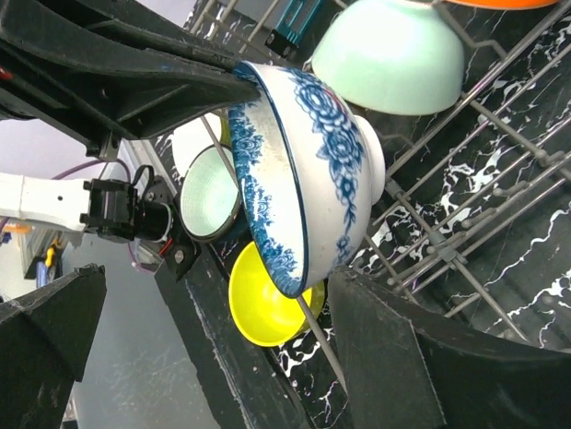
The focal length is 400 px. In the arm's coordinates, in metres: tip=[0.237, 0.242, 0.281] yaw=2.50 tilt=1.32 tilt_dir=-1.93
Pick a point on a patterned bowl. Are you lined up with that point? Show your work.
Patterned bowl: at (303, 166)
Spot straight below the gripper: (461, 316)
Gap right in the image ≈ 0.032 m, after correcting for the viewing angle (in raw pixels, the point is left of the landing spot)
Gap up in the image ≈ 0.038 m
Image right, in the arm's axes = (cos(yaw), sin(yaw)) = (cos(2.50), sin(2.50)) = (-0.801, 0.598)
Image up, in the arm's axes = (-sin(yaw), cos(yaw)) = (-0.598, -0.801)
Move = gap right * image right + gap up * image up = 0.032 * (-0.801, 0.598) + 0.038 * (-0.598, -0.801) = (-0.048, -0.011) m
Target = tip + move = (0.237, 0.242) + (-0.048, -0.011) = (0.189, 0.231) m
Distance to move = sqrt((-0.048)^2 + (-0.011)^2) = 0.049 m
Lined up (within 0.02 m)? 0.049 >= 0.02, so no
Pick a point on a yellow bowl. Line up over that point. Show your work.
Yellow bowl: at (267, 314)
Spot straight below the gripper: (461, 316)
Gap right in the image ≈ -0.187 m
Gap up in the image ≈ 0.016 m
Image right, in the arm's axes = (cos(yaw), sin(yaw)) = (cos(2.50), sin(2.50)) = (-0.801, 0.598)
Image up, in the arm's axes = (-sin(yaw), cos(yaw)) = (-0.598, -0.801)
Move = gap right * image right + gap up * image up = -0.187 * (-0.801, 0.598) + 0.016 * (-0.598, -0.801) = (0.140, -0.125) m
Target = tip + move = (0.237, 0.242) + (0.140, -0.125) = (0.377, 0.117) m
Distance to move = sqrt(0.140^2 + (-0.125)^2) = 0.188 m
Already lined up (within 0.02 m)? 0.188 >= 0.02, so no
